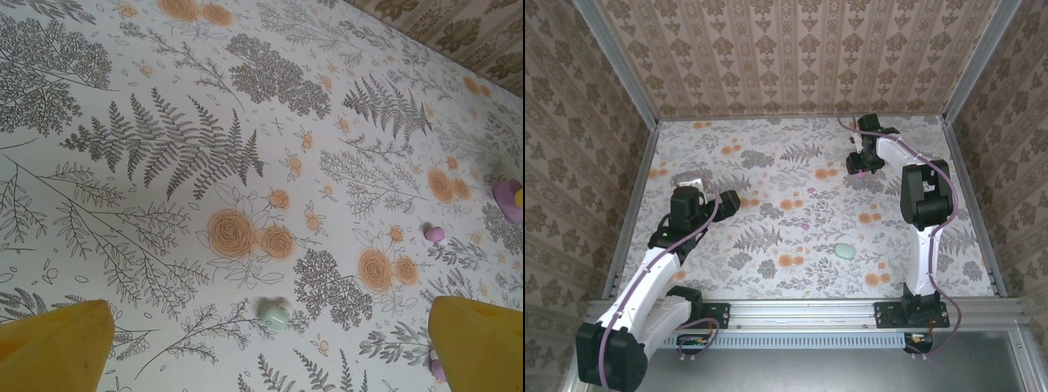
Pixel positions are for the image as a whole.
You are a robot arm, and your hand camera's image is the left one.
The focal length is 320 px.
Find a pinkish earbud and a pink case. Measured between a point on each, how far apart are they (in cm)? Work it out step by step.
Pinkish earbud: at (434, 234), depth ≈ 34.7 cm
Pink case: at (508, 200), depth ≈ 43.5 cm
Difference in the image plane ≈ 15.5 cm
Depth difference = 43.5 − 34.7 = 8.8 cm
Distance = √(difference in the image plane² + depth difference²) = √(15.5² + 8.8²) = 17.8 cm
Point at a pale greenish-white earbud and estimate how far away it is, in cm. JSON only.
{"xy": [274, 313], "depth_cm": 23.2}
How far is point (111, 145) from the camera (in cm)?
23.9
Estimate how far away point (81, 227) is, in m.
0.210
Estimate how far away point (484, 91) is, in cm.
56.4
